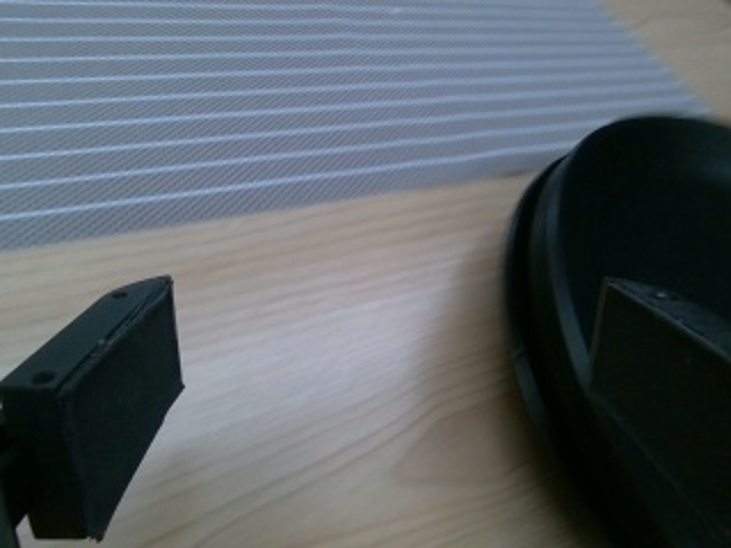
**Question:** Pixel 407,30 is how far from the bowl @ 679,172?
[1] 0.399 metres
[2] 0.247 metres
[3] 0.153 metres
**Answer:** [3] 0.153 metres

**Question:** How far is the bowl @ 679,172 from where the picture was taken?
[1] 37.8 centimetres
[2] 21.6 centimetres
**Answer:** [2] 21.6 centimetres

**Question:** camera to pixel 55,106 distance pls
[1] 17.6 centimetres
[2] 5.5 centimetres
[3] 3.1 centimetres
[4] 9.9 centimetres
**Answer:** [1] 17.6 centimetres

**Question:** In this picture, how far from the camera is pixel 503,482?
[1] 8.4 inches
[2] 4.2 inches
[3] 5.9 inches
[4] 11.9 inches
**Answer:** [3] 5.9 inches

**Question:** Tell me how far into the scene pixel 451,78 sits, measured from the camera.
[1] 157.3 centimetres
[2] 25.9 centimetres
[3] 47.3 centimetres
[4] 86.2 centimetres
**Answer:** [2] 25.9 centimetres

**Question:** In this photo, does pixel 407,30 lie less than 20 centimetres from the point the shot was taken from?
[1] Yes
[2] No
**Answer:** [2] No

